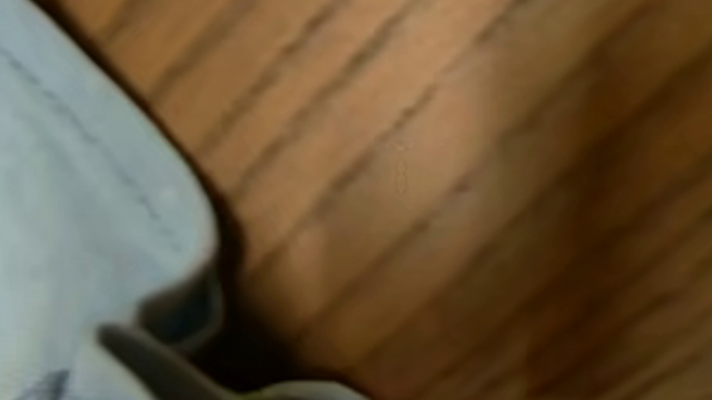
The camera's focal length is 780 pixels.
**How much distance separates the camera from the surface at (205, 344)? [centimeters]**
About 12.2 cm.

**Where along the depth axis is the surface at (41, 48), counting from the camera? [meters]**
About 0.120 m.

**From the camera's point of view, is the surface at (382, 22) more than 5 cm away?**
Yep.

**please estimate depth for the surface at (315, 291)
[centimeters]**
About 11.7 cm.

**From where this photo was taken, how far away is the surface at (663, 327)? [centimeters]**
About 10.4 cm.

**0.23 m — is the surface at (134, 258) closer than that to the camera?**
Yep.

